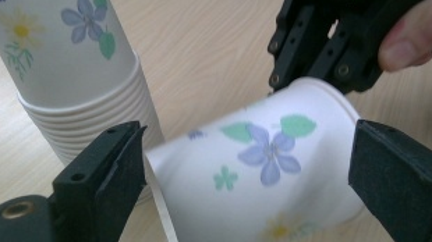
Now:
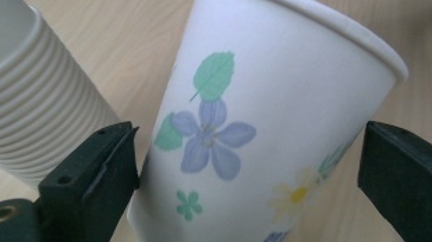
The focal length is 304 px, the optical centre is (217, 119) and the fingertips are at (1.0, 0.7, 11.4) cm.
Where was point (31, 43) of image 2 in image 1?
[131, 80]
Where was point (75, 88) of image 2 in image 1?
[148, 117]
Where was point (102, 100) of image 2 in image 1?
[159, 128]
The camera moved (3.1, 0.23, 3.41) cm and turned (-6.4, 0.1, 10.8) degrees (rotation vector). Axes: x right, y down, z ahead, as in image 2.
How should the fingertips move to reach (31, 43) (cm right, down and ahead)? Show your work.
In image 1: (131, 80)
Lens distortion: small
With the camera's turn undone = (131, 80) rotated by (6.4, -0.1, -10.8) degrees = (120, 62)
Parallax in x = 120 − 31 = 89 px
Pixels from centre = 120 − 217 = -97 px
Depth = (focal length × move right − pixels from centre × move ahead) / parallax = (304 × 3.1 − (-97) × 3.41) / 89 = (942.4 − (-330.77)) / 89 = 1273.17 / 89 = 14.3 cm
Right of the camera ≈ -8.9 cm
Down from the camera ≈ -3.6 cm
From the fingertips = (right, down, depth) − fingertips = (-8.9, -3.6, 14.3) − (1.0, 0.7, 11.4) = (-9.9, -4.3, 2.9) cm
Between the fingers? no
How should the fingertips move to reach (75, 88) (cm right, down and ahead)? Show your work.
In image 1: (148, 117)
Lens distortion: small
With the camera's turn undone = (148, 117) rotated by (6.4, -0.1, -10.8) degrees = (145, 96)
Parallax in x = 145 − 75 = 70 px
Pixels from centre = 145 − 217 = -72 px
Depth = (focal length × move right − pixels from centre × move ahead) / parallax = (304 × 3.1 − (-72) × 3.41) / 70 = (942.4 − (-245.52)) / 70 = 1187.92 / 70 = 17.0 cm
Right of the camera = (x − centre x) × depth / focal length = (75 − 217) × 17.0 / 304 = -7.9 cm
Down from the camera = (y − centre y) × depth / focal length = (88 − 119) × 17.0 / 304 = -1.7 cm
From the fingertips = (right, down, depth) − fingertips = (-7.9, -1.7, 17.0) − (1.0, 0.7, 11.4) = (-8.9, -2.4, 5.6) cm
Between the fingers? no
